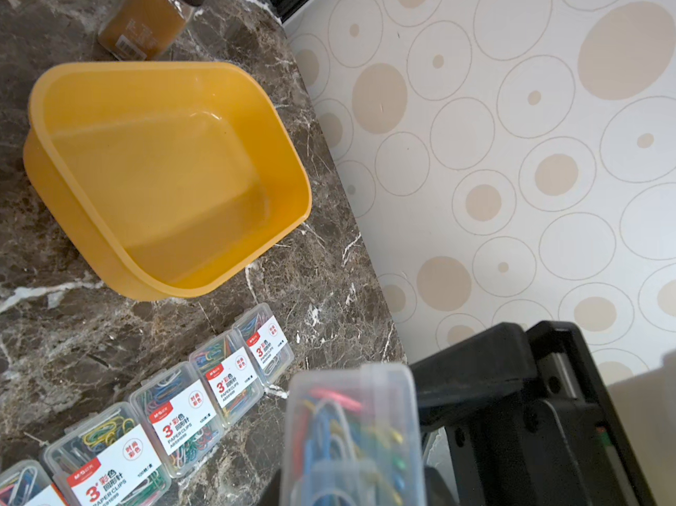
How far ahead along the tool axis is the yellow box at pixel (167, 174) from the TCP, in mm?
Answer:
approximately 279 mm
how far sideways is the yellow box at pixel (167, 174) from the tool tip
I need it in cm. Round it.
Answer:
18 cm to the left
